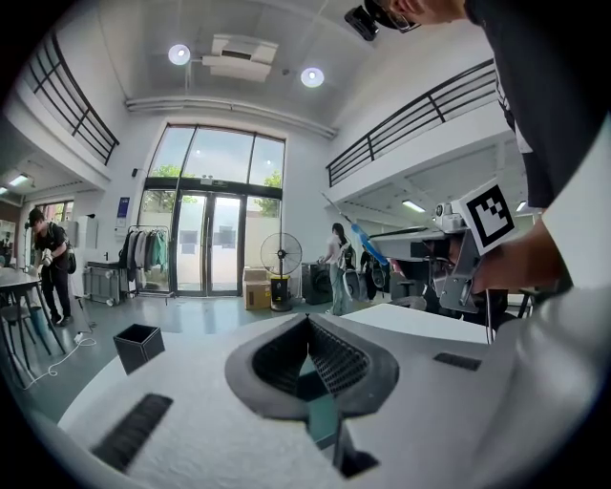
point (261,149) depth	3.72 m
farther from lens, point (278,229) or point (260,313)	Point (278,229)
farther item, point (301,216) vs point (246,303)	Point (301,216)
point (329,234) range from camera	4.20 m
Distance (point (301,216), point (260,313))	2.56 m
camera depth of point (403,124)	2.09 m
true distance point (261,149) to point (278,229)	2.48 m
